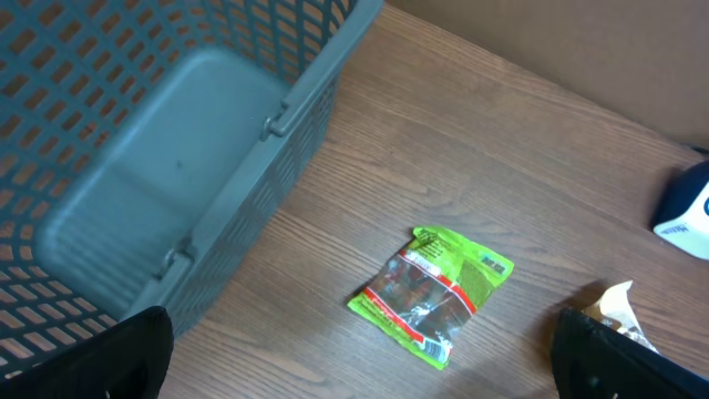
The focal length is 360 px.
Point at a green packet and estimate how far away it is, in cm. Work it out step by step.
Pixel: (439, 278)
Edge pixels: (394, 337), (464, 239)
Apparent size = sqrt((464 - 394)^2 + (337 - 239)^2) = 120 px
Physical size: about 15.5 cm
Depth = focal length * physical size / apparent size = 360 * 15.5 / 120 = 46.5 cm
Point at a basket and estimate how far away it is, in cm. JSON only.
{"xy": [168, 93], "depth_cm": 50.9}
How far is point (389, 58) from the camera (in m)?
0.559
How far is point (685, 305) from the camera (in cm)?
49.4
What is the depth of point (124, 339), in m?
0.076
